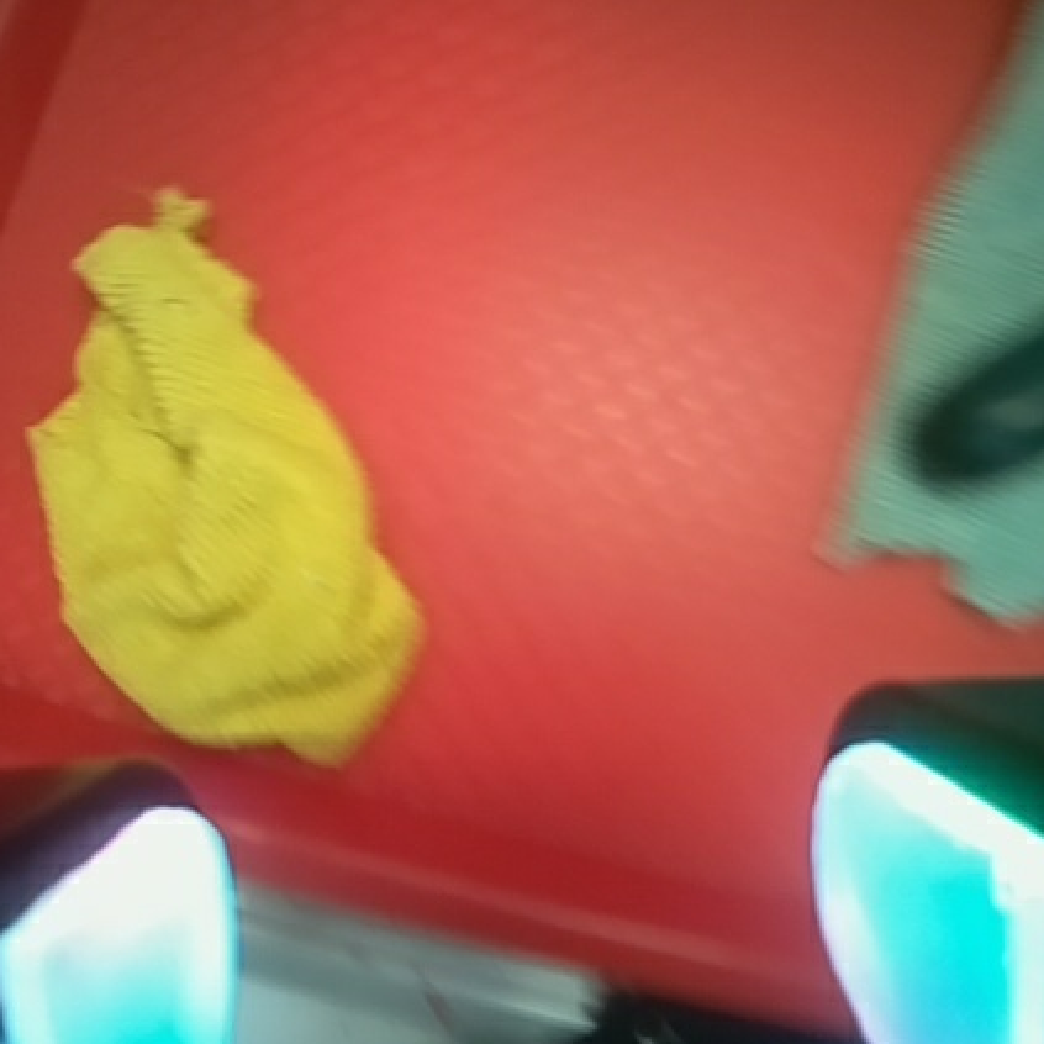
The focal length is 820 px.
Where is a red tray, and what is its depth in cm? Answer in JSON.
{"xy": [568, 188], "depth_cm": 18.2}
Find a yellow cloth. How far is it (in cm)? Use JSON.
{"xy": [230, 593], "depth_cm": 13.8}
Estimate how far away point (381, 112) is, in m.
0.183
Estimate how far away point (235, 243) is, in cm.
17.8
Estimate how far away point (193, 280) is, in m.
0.161
